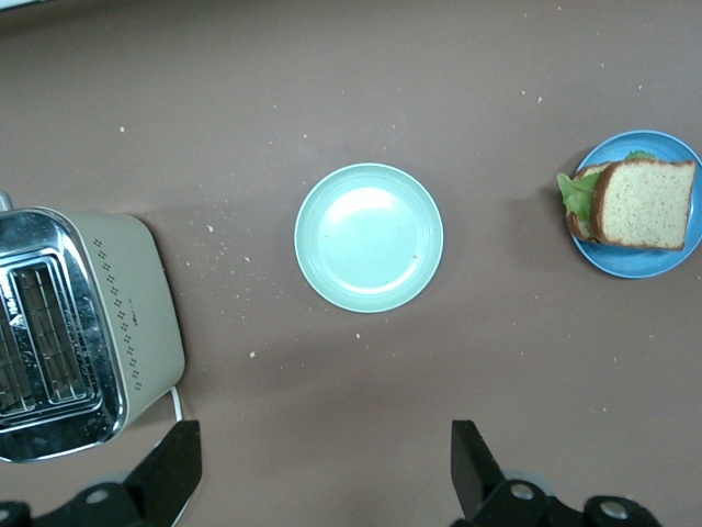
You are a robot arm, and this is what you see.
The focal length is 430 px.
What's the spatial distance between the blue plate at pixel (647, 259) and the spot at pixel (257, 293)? Approx. 21.5 inches
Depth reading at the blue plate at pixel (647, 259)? Approx. 23.0 inches
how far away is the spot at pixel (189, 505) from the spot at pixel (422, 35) Approx. 29.3 inches
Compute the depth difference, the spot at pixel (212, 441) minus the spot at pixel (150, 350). Approx. 4.7 inches
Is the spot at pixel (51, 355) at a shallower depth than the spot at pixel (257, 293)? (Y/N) Y
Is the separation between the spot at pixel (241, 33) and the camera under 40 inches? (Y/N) Y
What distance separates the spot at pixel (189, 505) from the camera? Approx. 24.4 inches
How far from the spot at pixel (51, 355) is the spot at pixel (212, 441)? Approx. 10.6 inches
